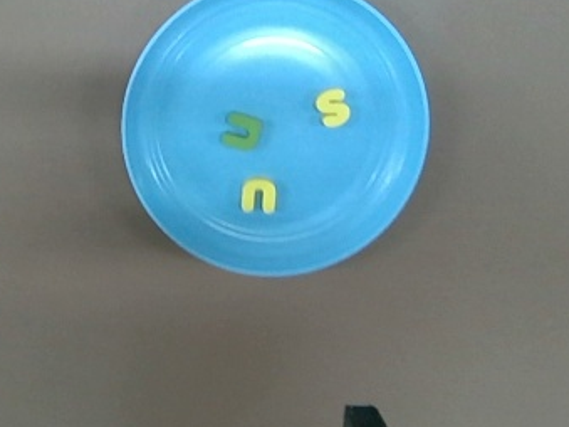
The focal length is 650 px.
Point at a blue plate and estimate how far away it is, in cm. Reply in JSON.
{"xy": [277, 103], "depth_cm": 43.7}
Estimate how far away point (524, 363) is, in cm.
48.4
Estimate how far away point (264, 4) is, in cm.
41.6
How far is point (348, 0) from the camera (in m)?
0.400
